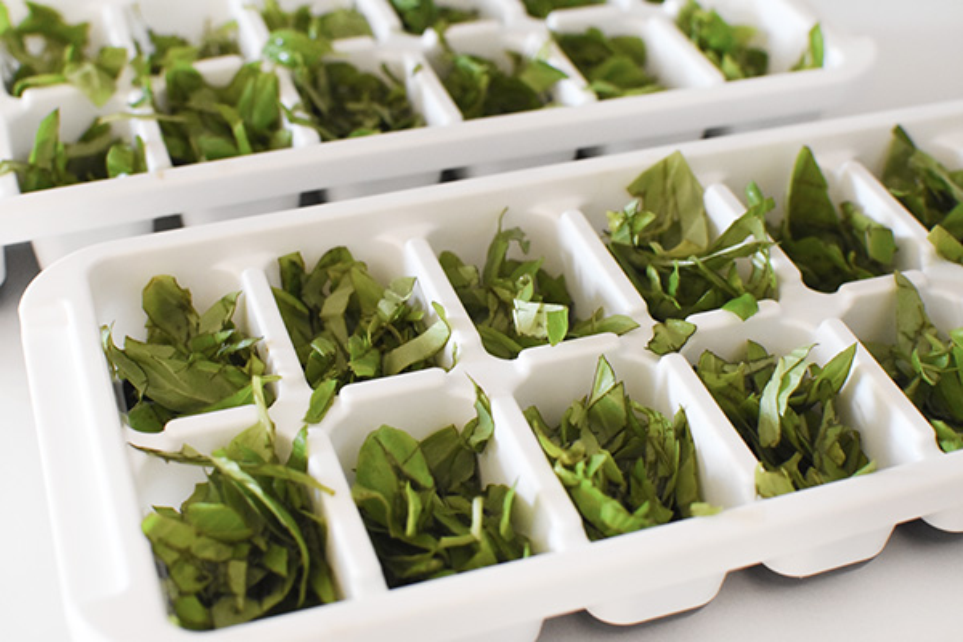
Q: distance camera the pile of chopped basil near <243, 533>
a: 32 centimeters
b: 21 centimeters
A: a
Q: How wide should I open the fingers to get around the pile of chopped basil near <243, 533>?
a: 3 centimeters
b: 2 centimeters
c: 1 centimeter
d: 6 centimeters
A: a
